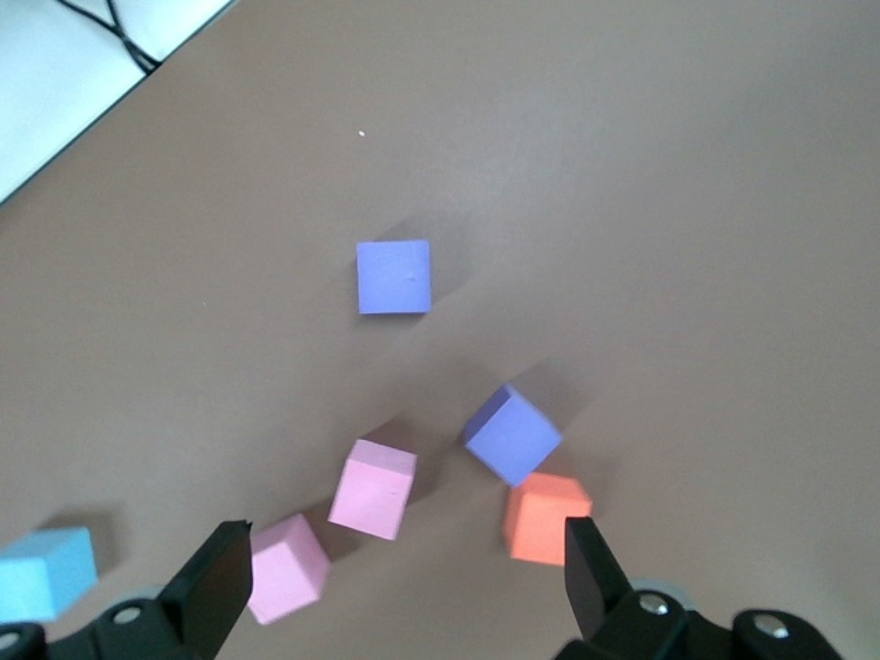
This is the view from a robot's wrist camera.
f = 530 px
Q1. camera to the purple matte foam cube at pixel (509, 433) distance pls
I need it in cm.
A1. 46.3cm

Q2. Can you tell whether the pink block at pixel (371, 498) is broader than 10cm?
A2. Nope

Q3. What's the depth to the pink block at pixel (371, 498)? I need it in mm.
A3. 470mm

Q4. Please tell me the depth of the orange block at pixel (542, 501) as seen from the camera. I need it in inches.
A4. 18.5in

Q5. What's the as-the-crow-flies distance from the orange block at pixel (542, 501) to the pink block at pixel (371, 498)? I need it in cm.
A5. 15.1cm

